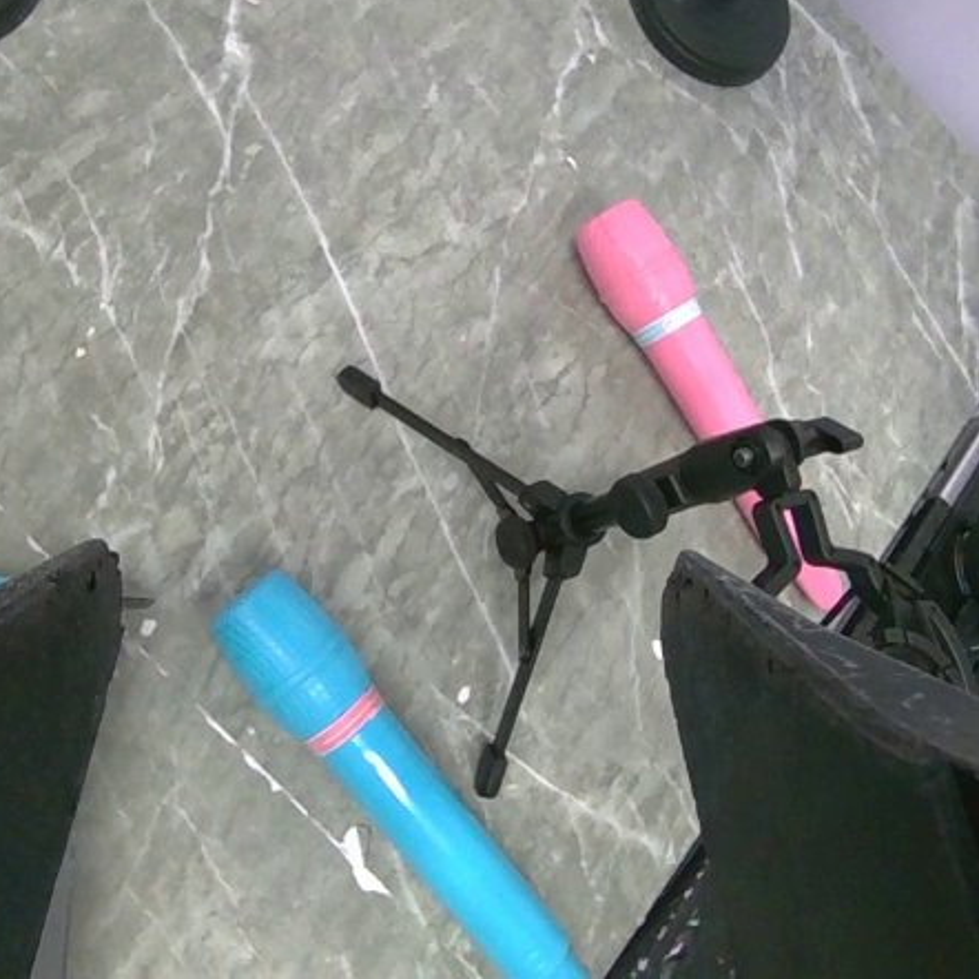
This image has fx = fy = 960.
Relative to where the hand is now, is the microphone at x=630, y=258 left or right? right
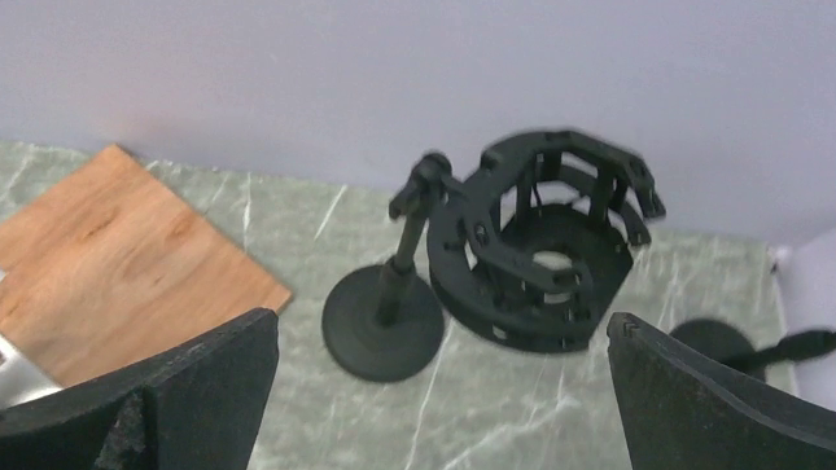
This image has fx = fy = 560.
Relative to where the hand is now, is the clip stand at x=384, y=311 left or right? left
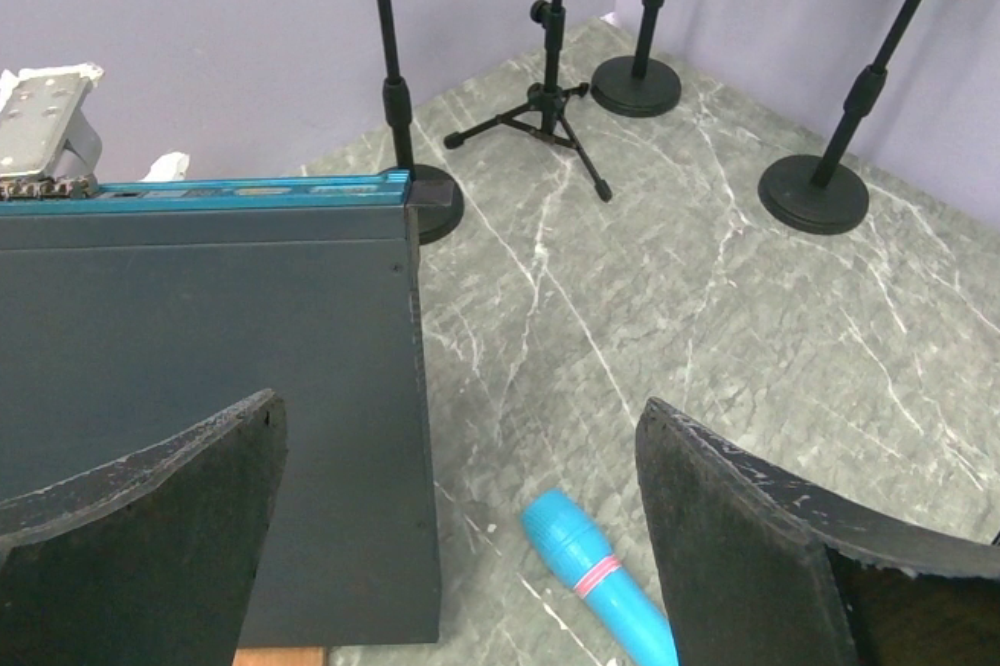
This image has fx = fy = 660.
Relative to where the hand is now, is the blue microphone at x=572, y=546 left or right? right
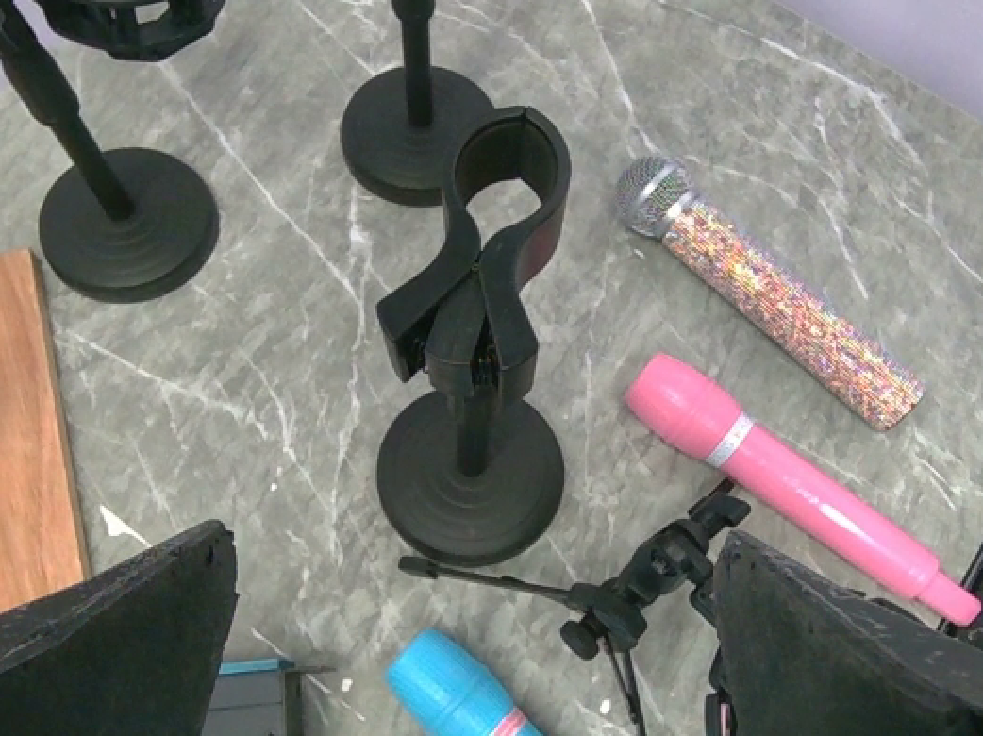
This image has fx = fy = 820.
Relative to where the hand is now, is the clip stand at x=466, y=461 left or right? left
